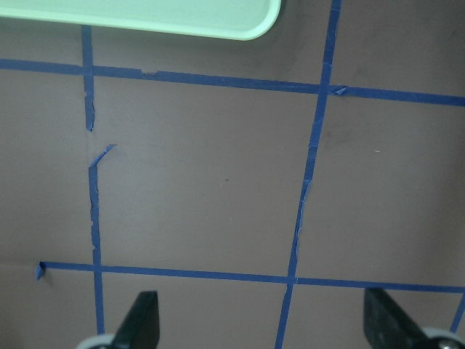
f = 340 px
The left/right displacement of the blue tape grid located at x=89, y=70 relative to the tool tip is 16 centimeters left.
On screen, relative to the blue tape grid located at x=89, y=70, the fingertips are lower.
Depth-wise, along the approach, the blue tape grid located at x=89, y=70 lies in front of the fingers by 20 centimeters.
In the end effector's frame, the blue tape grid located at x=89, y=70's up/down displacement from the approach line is 14 centimeters up.
